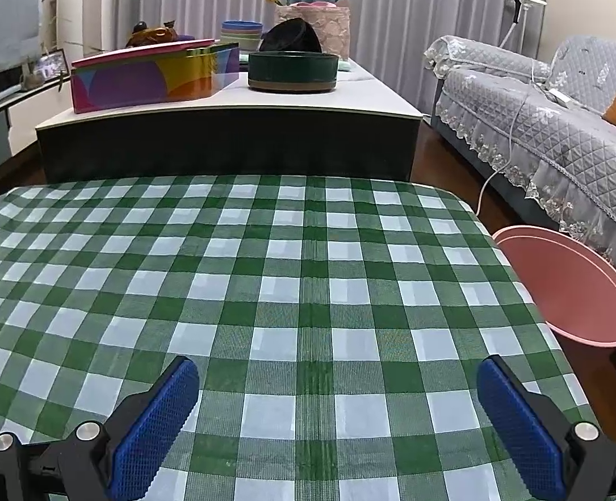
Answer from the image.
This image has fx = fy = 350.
(1) How far is point (577, 391) from point (545, 172)? Use mm. A rough figure will do.
Solution: 820 millimeters
(2) From where this photo was taken, how far away is point (294, 462)? Use mm. A rough figure will do.
Solution: I'd estimate 170 millimeters.
(3) Where along the depth axis is point (213, 497), counting from the camera? Use mm. A rough figure will do.
Solution: Its depth is about 149 millimeters.
(4) What is the distance between the camera and point (577, 391)? Use mm. A rough figure will do.
Solution: 194 millimeters.
(5) Say how much deeper point (342, 128) sits than point (124, 266). Use mm. A rough figure will do.
Solution: Roughly 127 millimeters.
(6) Give me the direct distance from point (249, 94) to point (213, 497). Use mm. A rough figure will do.
Solution: My estimate is 483 millimeters.
(7) Guess how far point (249, 94) is from the lens. Use mm. A rough figure will do.
Solution: Roughly 471 millimeters from the viewpoint.
